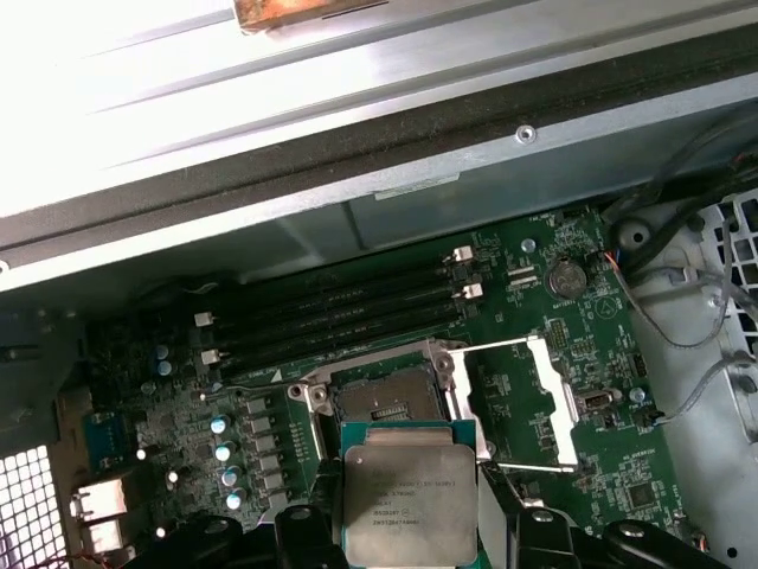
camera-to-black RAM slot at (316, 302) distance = 264 millimetres
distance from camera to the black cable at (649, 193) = 217 millimetres
